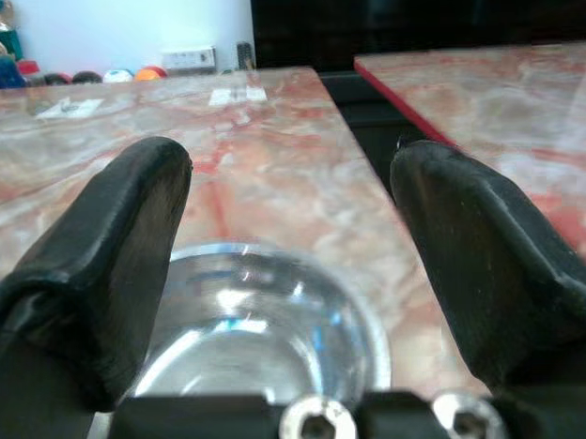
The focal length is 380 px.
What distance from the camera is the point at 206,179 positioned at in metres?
0.37

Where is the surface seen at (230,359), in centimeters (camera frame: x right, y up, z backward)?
(-3.1, -7.0, -18.7)

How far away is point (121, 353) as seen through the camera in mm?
62

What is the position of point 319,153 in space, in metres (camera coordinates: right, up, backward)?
(0.029, 0.074, -0.420)

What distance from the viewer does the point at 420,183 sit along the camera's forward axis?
8.4 centimetres

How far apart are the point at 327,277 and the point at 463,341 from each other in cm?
10.9

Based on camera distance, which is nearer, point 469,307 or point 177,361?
point 469,307

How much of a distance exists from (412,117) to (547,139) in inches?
6.43

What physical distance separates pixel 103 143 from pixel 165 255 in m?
0.47

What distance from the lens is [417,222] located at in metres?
0.09

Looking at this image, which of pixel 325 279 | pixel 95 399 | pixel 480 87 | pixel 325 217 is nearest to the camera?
pixel 95 399

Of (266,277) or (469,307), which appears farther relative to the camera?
(266,277)

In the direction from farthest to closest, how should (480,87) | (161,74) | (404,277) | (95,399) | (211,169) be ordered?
1. (161,74)
2. (480,87)
3. (211,169)
4. (404,277)
5. (95,399)

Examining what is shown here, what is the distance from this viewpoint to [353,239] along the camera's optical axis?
27.8 cm

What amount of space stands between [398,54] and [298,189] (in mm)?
617

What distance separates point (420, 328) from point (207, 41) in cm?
122.7

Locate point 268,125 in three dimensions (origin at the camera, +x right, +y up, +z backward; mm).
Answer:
(-34, 128, -506)

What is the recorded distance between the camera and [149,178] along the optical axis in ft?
0.23

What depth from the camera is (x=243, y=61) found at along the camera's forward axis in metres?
1.23

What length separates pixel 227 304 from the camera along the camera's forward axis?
0.20 metres

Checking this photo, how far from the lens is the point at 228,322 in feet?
0.65

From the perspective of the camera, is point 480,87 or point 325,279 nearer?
point 325,279

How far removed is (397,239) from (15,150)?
479 millimetres
